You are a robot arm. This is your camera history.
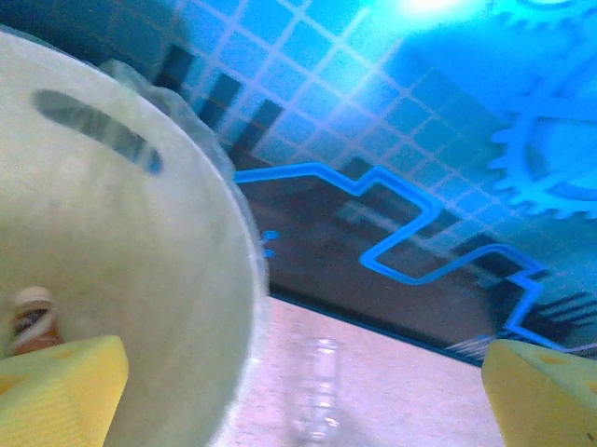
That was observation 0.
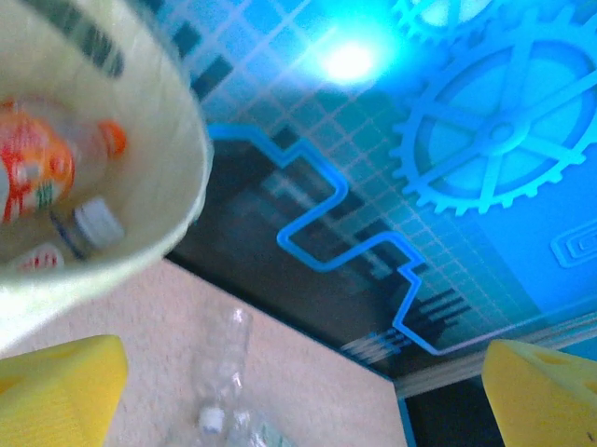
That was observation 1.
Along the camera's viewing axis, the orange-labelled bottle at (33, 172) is 202 mm out.
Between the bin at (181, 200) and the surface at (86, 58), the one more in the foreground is the bin at (181, 200).
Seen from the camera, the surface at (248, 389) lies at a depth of 568 mm.
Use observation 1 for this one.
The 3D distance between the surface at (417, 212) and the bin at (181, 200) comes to 414 mm.
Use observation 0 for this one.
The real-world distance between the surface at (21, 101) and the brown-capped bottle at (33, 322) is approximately 248 mm.
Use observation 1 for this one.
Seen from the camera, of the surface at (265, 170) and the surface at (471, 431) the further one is the surface at (471, 431).
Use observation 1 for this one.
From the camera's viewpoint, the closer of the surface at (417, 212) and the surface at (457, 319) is the surface at (417, 212).
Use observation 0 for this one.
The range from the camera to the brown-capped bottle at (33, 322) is 367 mm.
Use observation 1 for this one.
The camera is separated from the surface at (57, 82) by 289 mm.
